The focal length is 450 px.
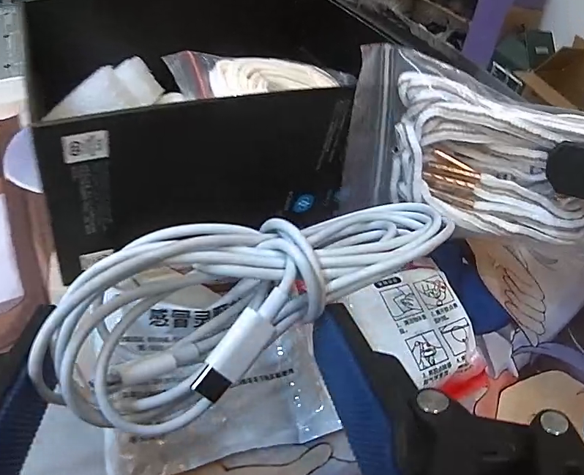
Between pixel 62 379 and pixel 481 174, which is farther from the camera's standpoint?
pixel 481 174

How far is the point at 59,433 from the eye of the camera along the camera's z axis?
4.69 inches

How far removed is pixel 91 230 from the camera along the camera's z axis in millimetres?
140

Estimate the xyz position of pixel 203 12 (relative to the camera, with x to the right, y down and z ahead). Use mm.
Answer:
(-44, -120, 217)

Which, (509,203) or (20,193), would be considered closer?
(509,203)

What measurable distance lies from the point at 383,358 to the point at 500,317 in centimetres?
12.9

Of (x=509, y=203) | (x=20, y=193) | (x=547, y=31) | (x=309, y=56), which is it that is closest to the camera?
(x=509, y=203)

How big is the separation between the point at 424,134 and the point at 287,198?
0.062 metres

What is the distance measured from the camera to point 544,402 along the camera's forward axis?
0.170m

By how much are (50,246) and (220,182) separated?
7.8cm

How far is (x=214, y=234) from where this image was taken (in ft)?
0.360

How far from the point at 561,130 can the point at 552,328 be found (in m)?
0.104

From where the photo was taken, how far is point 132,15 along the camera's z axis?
19.7 centimetres

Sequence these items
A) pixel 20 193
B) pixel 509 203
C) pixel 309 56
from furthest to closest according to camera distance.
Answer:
1. pixel 309 56
2. pixel 20 193
3. pixel 509 203

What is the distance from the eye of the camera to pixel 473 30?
4.353 feet

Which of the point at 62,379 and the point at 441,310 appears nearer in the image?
the point at 62,379

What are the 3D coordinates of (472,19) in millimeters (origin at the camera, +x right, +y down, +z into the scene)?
(671, -723, 1359)

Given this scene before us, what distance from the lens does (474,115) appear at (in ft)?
0.484

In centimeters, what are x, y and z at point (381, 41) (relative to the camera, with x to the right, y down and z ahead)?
(5.0, -9.9, 21.5)

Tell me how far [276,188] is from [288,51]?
13.0 cm

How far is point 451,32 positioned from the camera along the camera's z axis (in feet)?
4.965

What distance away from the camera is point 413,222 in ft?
0.452
